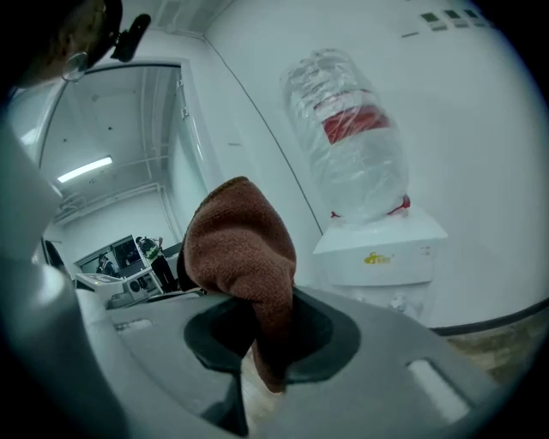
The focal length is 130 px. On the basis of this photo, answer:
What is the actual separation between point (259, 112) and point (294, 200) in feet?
1.688

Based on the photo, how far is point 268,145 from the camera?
0.623 metres

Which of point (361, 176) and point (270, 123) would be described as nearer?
point (361, 176)

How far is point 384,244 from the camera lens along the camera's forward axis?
20.0 cm

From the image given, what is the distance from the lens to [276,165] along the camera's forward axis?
0.638m

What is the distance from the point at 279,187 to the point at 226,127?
509mm

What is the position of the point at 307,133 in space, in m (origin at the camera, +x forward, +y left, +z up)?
(0.270, -0.077, 0.204)

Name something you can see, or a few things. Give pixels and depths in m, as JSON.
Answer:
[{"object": "cloth", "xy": [244, 257], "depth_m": 0.081}, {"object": "dispenser", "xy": [383, 253], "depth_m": 0.205}]

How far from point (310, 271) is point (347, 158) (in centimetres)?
66.2

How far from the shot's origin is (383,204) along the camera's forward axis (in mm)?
234

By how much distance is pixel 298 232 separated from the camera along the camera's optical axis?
2.275 feet

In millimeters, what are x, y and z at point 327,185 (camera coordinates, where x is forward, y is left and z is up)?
(297, -127, 82)

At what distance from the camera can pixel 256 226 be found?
9.7 centimetres

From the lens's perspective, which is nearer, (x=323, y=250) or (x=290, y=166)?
(x=323, y=250)

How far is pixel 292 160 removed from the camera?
1.881ft

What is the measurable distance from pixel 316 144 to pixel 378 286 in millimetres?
382

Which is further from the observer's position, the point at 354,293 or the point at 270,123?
the point at 270,123

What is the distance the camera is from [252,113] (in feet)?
1.992
